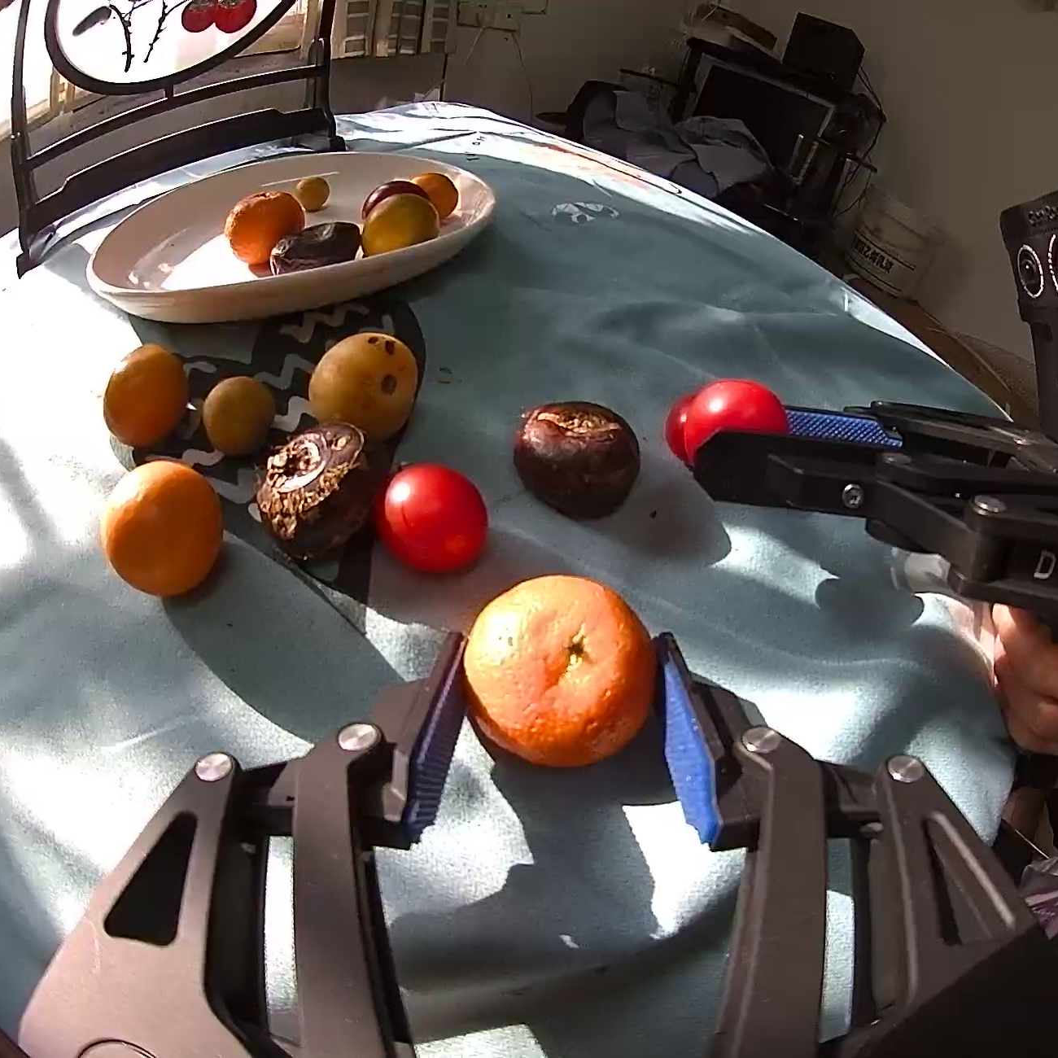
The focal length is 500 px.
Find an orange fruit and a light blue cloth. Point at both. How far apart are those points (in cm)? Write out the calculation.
Orange fruit: at (560, 670), depth ≈ 9.9 cm
Light blue cloth: at (560, 916), depth ≈ 8.8 cm
Offset across the image ≈ 6.1 cm
Depth offset = 9.9 - 8.8 = 1.1 cm
Total distance = √(offset across the image² + depth offset²) = √(6.1² + 1.1²) = 6.2 cm
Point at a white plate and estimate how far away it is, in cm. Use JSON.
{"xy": [167, 266], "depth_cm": 20.5}
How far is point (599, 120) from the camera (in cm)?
93.5
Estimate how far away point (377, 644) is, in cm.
12.4
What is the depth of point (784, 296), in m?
0.311
